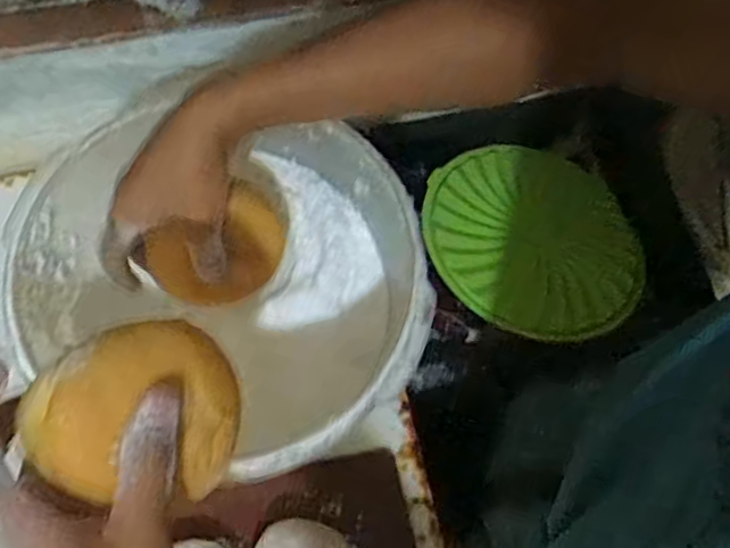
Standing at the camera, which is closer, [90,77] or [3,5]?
[3,5]

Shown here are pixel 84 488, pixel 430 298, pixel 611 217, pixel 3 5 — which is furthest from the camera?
pixel 611 217

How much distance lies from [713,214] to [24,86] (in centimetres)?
68.9

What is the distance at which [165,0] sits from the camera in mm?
553

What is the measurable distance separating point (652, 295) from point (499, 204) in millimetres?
200

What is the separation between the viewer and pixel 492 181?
79.8 cm

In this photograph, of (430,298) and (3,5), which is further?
(3,5)

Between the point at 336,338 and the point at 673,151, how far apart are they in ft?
1.434

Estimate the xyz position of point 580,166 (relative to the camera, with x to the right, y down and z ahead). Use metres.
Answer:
(0.255, -0.127, 0.844)

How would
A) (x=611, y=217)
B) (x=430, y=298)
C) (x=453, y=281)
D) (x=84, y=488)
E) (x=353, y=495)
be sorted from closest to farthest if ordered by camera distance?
(x=84, y=488) → (x=430, y=298) → (x=353, y=495) → (x=453, y=281) → (x=611, y=217)

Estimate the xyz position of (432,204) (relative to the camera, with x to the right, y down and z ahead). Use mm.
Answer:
(73, -75, 765)

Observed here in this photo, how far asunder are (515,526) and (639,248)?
0.401m

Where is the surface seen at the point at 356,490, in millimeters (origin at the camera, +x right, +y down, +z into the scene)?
(-7, 185, 609)

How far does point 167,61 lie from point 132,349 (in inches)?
15.57

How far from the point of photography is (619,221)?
82.5 cm

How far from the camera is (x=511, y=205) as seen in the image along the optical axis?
31.20 inches

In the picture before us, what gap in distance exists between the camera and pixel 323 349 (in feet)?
1.778

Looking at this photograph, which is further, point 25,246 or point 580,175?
point 580,175

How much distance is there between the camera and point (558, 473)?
0.532 m

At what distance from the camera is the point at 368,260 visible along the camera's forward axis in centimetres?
53.7

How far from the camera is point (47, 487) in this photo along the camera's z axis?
10.69 inches

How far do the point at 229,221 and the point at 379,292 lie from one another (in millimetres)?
135

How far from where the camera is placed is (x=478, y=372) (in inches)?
28.46
